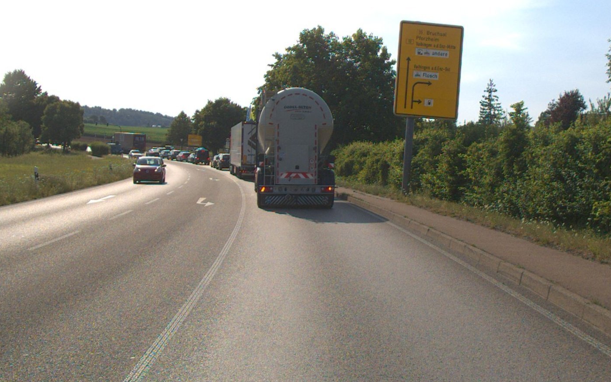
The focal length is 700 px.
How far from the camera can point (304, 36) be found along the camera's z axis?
62.2 m

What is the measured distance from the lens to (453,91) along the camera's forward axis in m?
27.1

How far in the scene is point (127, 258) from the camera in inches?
442

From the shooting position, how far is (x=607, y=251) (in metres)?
11.0

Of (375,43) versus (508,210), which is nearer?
(508,210)

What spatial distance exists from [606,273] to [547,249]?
2.74 metres

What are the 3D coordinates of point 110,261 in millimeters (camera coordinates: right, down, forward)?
(-2962, 1013, 10878)

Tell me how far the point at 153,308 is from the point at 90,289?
4.86 ft

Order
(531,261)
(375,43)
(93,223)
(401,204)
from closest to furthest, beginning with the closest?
(531,261) → (93,223) → (401,204) → (375,43)

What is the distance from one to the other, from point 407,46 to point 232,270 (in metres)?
18.8

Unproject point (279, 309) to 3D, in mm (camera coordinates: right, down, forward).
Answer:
(-262, 1171, 7353)

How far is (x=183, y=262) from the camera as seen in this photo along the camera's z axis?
10.9 m

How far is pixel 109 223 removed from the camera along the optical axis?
16.9m

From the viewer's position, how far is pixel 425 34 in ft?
88.5

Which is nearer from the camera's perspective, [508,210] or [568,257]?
[568,257]

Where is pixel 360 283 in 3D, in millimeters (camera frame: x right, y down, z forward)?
(711, 1139, 9122)

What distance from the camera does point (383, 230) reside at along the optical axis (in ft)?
53.2

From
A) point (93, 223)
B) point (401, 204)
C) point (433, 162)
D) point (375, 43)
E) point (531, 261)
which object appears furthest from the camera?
point (375, 43)

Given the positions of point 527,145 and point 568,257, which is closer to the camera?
point 568,257

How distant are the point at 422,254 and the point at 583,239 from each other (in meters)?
2.68

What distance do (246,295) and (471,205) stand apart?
45.6 ft

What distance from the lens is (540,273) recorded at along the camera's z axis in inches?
350

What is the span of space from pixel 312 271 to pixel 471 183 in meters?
12.2
